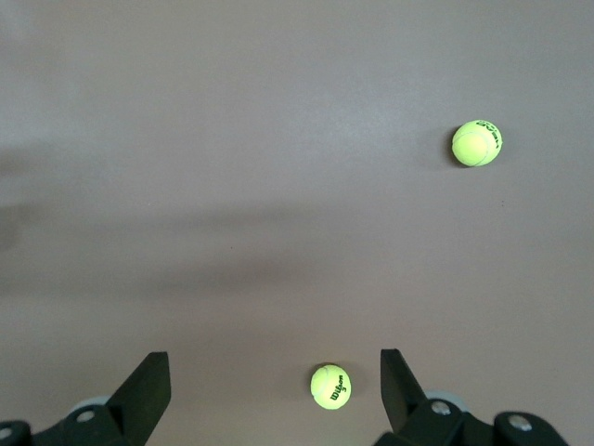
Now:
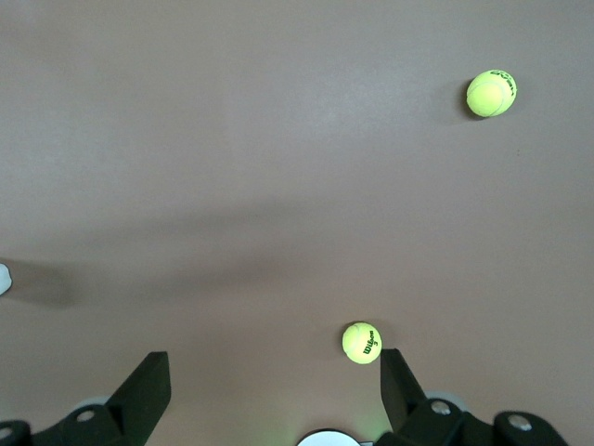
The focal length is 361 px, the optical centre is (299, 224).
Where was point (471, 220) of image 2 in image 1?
[450, 268]
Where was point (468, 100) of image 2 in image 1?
[453, 148]
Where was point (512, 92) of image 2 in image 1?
[497, 144]
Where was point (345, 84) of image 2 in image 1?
[331, 121]
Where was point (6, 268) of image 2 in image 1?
out of view
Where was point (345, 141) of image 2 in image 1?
[327, 179]
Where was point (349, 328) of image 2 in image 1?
[319, 370]
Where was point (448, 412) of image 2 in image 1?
on the gripper
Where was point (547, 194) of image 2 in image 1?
[529, 248]
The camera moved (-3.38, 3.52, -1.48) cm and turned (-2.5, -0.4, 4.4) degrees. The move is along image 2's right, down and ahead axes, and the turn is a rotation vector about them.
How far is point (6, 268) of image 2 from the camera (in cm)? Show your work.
Same point in image 1: out of view, so can't triangulate
Depth ≈ 62.4 cm
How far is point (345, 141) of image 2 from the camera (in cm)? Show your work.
Same point in image 1: (327, 179)
Lens distortion: small
With the camera's turn undone = (327, 179) rotated by (2.5, 0.4, -4.4) degrees = (326, 161)
Parallax in y = 161 - 141 = 20 px
Pixels from centre = 161 - 224 = -63 px
Depth = (focal length × move down - pixels from centre × move ahead) / parallax = (361 × 3.52 - (-63) × (-1.48)) / 20 = (1270.72 - 93.24) / 20 = 1177.48 / 20 = 58.9 cm
